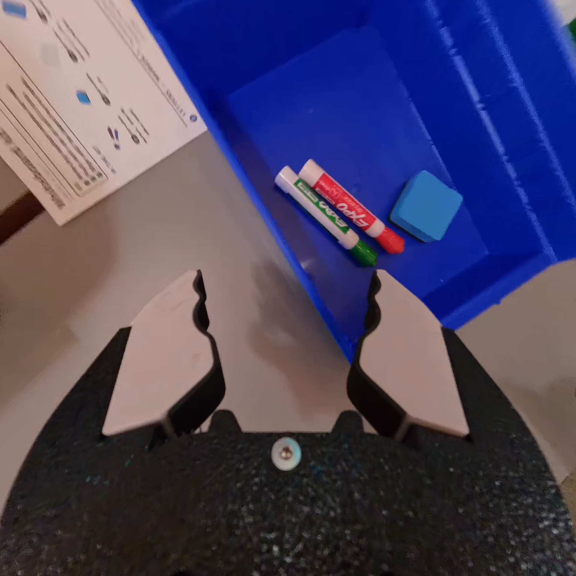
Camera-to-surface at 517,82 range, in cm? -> ~16.9 cm
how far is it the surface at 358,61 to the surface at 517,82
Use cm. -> ~13.4 cm
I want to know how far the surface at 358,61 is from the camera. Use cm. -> ~23.1 cm
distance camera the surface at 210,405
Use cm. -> ~7.2 cm
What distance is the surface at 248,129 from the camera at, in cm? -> ~22.3 cm
